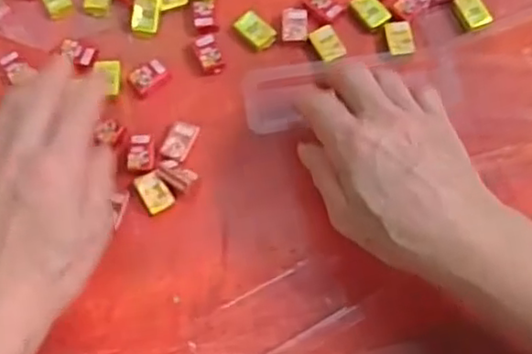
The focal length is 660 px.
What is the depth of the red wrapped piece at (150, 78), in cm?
43.8
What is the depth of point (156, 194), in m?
0.403
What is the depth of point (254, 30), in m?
0.444
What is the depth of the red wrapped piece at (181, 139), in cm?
41.9
